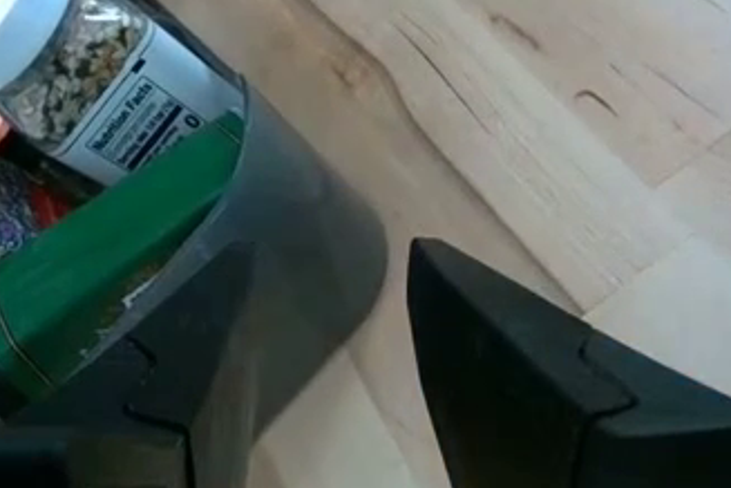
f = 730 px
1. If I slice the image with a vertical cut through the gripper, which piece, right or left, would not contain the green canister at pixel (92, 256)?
right
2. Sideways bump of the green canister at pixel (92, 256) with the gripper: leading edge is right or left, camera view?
left
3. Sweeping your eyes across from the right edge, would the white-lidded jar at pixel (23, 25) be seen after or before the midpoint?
after
